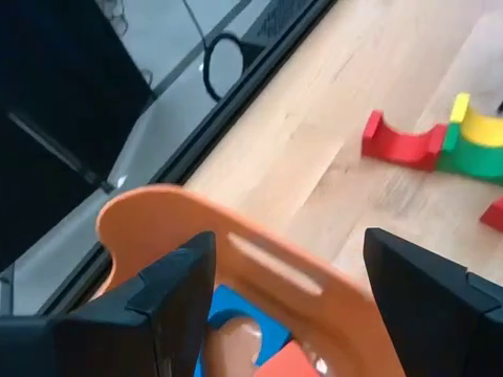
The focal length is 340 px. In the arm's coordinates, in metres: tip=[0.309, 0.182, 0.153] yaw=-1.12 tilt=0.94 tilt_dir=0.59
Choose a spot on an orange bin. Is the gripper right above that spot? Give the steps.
Orange bin: pixel (232, 257)
Where the gripper would land: (313, 334)
Gap right in the picture: about -0.045 m
Gap up in the picture: about 0.041 m
Picture right, in the arm's axes = (cos(yaw), sin(yaw)) = (cos(-1.12), sin(-1.12)) = (0.436, -0.900)
Picture up, in the arm's axes = (-sin(yaw), cos(yaw)) = (0.900, 0.436)
Move = gap right * picture right + gap up * picture up = -0.045 * (0.436, -0.900) + 0.041 * (0.900, 0.436) = (0.017, 0.058) m
Target = tip + move = (0.309, 0.182) + (0.017, 0.058) = (0.326, 0.240) m
Length of the move = sqrt(0.017^2 + 0.058^2) = 0.060 m
Lined up (within 0.02 m)? 0.060 >= 0.02, so no
